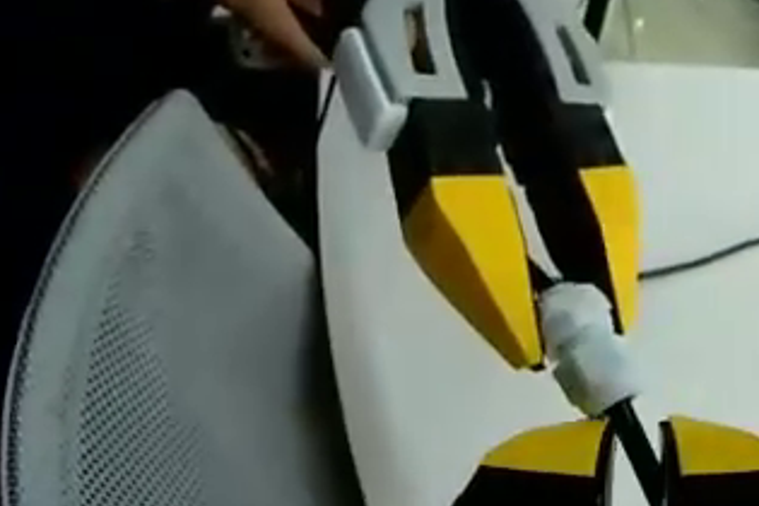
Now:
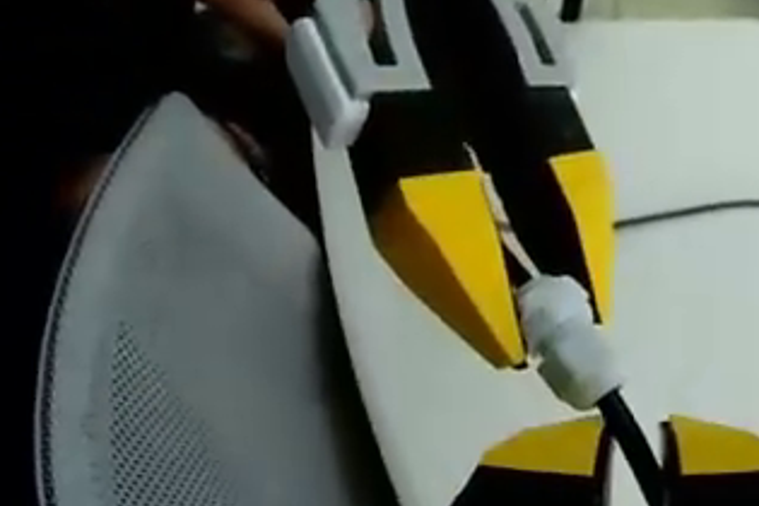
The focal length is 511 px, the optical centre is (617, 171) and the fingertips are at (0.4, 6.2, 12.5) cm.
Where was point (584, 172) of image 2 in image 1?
[613, 185]
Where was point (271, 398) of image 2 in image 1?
[251, 404]
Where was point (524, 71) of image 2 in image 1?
[559, 88]
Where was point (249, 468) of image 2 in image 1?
[223, 476]
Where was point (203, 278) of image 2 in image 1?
[195, 278]
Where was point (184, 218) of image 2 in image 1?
[181, 215]
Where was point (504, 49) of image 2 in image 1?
[541, 67]
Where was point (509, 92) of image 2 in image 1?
[543, 107]
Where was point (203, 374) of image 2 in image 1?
[184, 372]
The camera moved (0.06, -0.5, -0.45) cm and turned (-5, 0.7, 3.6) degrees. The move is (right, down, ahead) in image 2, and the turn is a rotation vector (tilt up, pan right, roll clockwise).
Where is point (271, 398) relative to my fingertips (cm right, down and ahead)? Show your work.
Same point in image 1: (251, 404)
Lens distortion: too large to triangulate
Depth by eye ≈ 21.2 cm
Right of the camera ≈ -19.0 cm
Down from the camera ≈ 12.5 cm
From the fingertips = (right, down, depth) - fingertips = (-19.0, 12.5, 21.2) - (0.4, 6.2, 12.5) = (-19.4, 6.3, 8.7) cm
Between the fingers? no
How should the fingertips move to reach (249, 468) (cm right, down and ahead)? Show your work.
Same point in image 1: (223, 476)
Lens distortion: too large to triangulate
Depth by eye ≈ 16.7 cm
Right of the camera ≈ -17.9 cm
Down from the camera ≈ 14.4 cm
From the fingertips = (right, down, depth) - fingertips = (-17.9, 14.4, 16.7) - (0.4, 6.2, 12.5) = (-18.3, 8.2, 4.2) cm
Between the fingers? no
